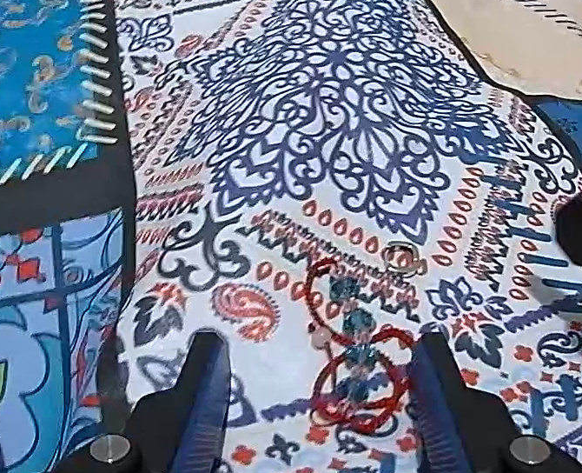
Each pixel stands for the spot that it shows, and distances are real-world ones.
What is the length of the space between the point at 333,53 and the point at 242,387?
123 millimetres

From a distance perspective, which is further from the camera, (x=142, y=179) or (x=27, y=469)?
(x=142, y=179)

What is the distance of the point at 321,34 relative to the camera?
0.192 m

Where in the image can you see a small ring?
[401, 256]

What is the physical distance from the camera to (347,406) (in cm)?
11.9

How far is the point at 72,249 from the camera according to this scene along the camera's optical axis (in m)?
0.180

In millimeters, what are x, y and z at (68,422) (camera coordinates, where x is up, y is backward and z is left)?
(-55, -141, 66)

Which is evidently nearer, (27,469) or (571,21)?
(27,469)

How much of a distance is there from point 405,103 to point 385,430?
115mm

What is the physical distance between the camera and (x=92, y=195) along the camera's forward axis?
19.5 centimetres

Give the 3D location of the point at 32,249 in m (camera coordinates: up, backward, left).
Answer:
(-0.006, -0.179, 0.094)

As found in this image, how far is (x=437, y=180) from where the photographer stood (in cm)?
16.4

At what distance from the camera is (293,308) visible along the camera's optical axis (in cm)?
13.5

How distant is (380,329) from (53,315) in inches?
4.23

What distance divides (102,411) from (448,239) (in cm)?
10.7

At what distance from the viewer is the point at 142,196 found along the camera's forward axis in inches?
7.38

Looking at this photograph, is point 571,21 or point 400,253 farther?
point 571,21

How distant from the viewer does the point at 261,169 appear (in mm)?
155
